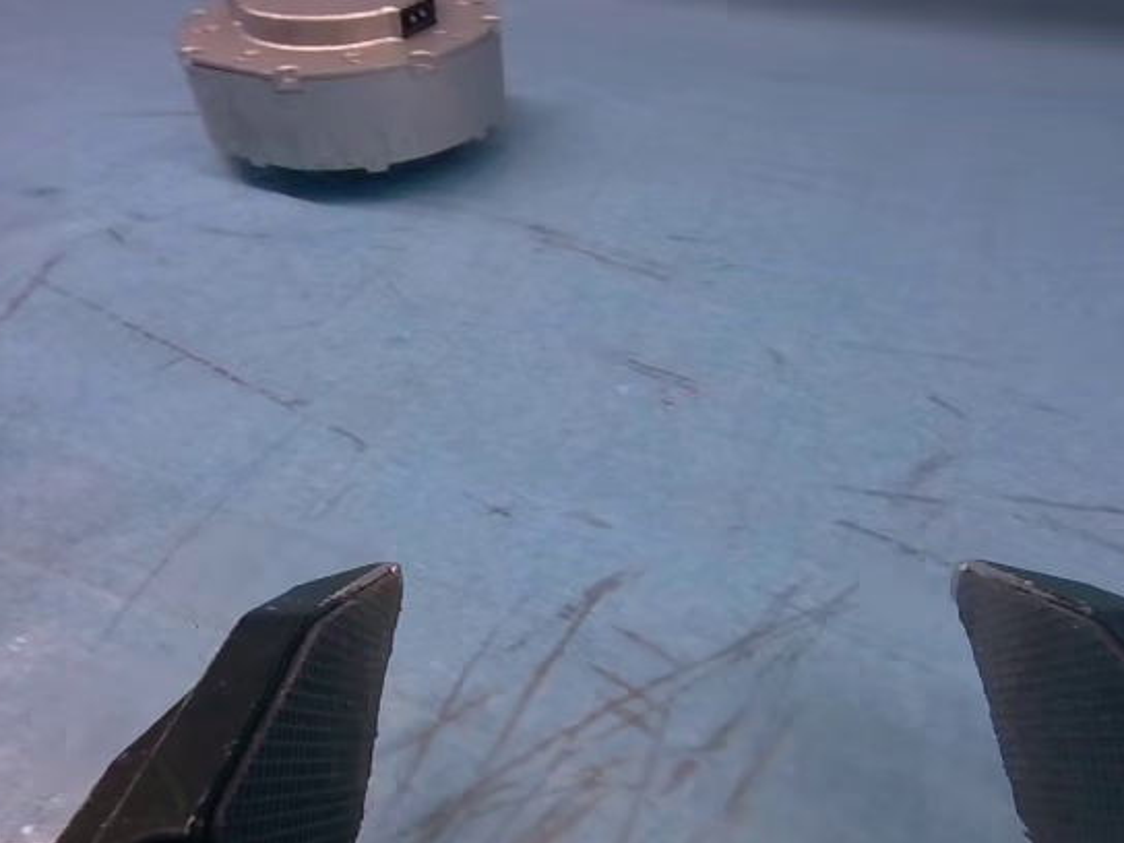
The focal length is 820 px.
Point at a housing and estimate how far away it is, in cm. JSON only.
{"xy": [344, 85], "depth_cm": 21.9}
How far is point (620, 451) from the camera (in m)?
0.16
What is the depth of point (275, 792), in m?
0.07
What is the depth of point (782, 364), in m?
0.18
